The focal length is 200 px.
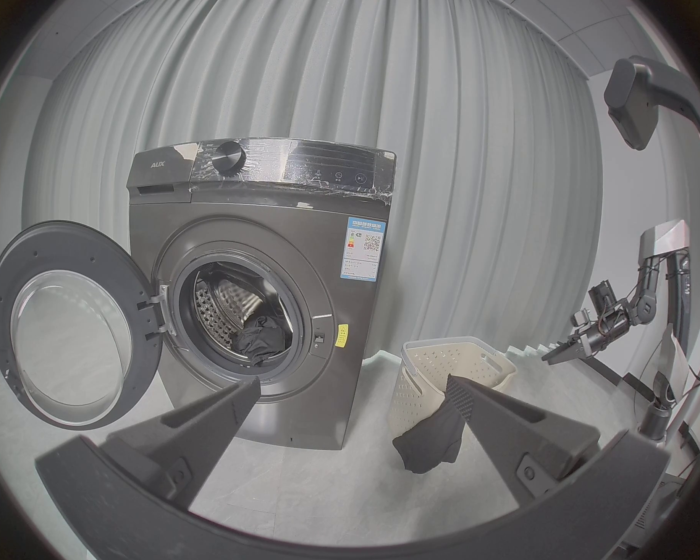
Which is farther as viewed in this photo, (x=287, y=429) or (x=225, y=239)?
(x=287, y=429)

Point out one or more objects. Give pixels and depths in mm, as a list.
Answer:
- dark garment (259, 340): 509 mm

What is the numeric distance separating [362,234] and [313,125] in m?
0.703

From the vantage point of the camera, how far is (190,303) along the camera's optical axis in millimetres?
420

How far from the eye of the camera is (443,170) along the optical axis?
0.808 metres

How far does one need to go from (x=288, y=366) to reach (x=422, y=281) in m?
0.764

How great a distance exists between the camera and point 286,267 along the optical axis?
14.15 inches

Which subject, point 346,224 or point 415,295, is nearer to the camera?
point 346,224

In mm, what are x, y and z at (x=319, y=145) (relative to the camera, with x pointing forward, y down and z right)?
(298, -230, -52)

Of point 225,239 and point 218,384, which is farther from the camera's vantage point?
point 218,384

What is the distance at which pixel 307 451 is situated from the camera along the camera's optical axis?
516mm

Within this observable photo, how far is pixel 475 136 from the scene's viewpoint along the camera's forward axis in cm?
75.7

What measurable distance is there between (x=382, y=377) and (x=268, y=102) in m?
1.411

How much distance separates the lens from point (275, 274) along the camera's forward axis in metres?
0.360

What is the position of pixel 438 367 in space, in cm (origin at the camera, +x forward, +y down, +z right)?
(71.3, 35.0, 35.1)

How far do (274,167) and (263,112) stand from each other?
715 mm

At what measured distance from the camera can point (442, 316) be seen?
1024mm

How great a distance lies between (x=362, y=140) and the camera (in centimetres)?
73.7
